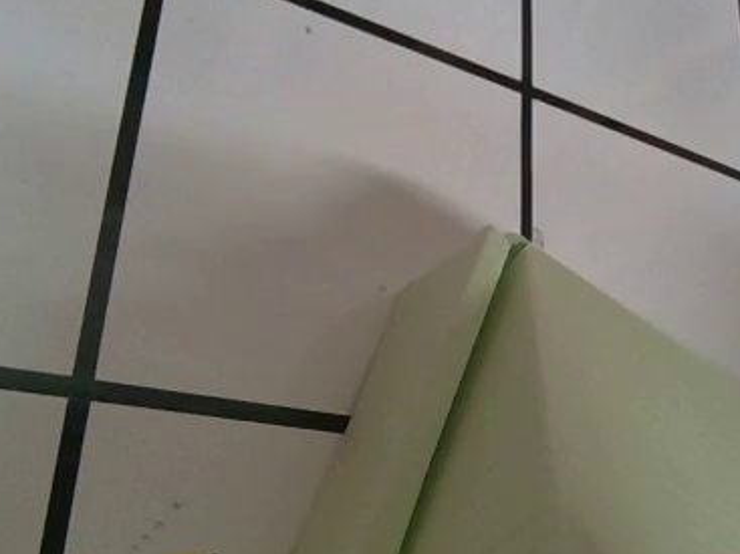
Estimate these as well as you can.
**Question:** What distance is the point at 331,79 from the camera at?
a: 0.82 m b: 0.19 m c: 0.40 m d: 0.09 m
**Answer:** b

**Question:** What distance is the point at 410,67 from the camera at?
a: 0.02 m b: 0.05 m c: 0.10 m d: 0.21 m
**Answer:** d

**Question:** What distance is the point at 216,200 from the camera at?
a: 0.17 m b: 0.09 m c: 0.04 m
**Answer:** a

